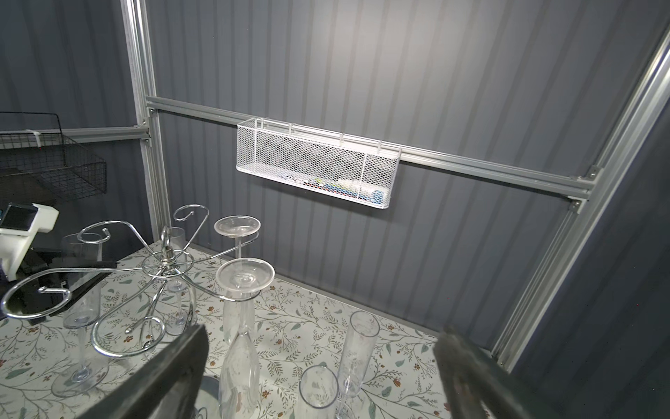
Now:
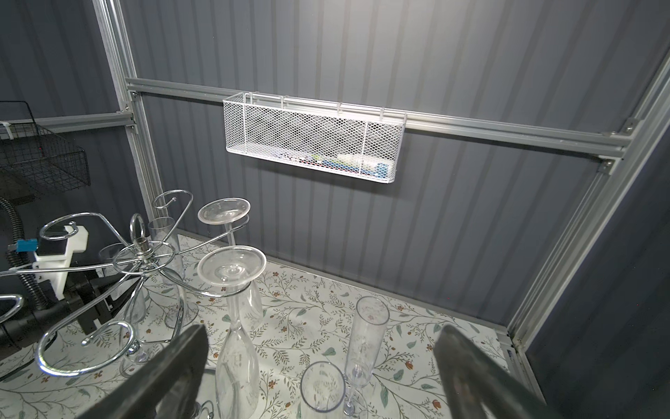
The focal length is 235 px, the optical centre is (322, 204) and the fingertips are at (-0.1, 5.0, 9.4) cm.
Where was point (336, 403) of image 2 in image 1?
[330, 403]
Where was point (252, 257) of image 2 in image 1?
[261, 269]
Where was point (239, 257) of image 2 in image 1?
[250, 268]
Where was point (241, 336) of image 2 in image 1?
[246, 341]
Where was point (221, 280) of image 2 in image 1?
[236, 287]
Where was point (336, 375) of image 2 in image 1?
[330, 379]
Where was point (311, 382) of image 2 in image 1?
[309, 381]
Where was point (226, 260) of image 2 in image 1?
[239, 270]
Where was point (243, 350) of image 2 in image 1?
[245, 355]
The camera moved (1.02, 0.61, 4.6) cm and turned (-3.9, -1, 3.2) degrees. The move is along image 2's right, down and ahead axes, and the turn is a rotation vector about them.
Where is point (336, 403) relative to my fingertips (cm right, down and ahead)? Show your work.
In image 1: (330, 403)
Lens distortion: small
Without the rotation = (330, 403) rotated by (3.9, 1, -3.2) degrees = (344, 376)
Parallax in y = 376 − 403 = -27 px
Pixels from centre = 376 − 204 = 172 px
Depth = (focal length × move down − pixels from centre × move ahead) / parallax = (235 × 0.61 − 172 × 4.6) / (-27) = (143.35 − 791.2) / (-27) = -647.85 / (-27) = 24.0 cm
Right of the camera ≈ 1.4 cm
Down from the camera ≈ 19.0 cm
Offset = (right, down, depth) − fingertips = (1.4, 19.0, 24.0) − (-0.1, 5.0, 9.4) = (1.5, 14.0, 14.6) cm
If I closed now, would that point be between the fingertips? no
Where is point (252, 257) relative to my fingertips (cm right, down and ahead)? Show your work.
In image 1: (261, 269)
Lens distortion: small
Without the rotation = (261, 269) rotated by (3.9, 1, -3.2) degrees = (270, 255)
Parallax in x = 270 − 252 = 18 px
Pixels from centre = 270 − 322 = -52 px
Depth = (focal length × move right − pixels from centre × move ahead) / parallax = (235 × 1.02 − (-52) × 4.6) / 18 = (239.7 − (-239.2)) / 18 = 478.9 / 18 = 26.6 cm
Right of the camera ≈ -8.0 cm
Down from the camera ≈ 5.6 cm
Offset = (right, down, depth) − fingertips = (-8.0, 5.6, 26.6) − (-0.1, 5.0, 9.4) = (-7.9, 0.6, 17.2) cm
If I closed now, would that point be between the fingertips? no
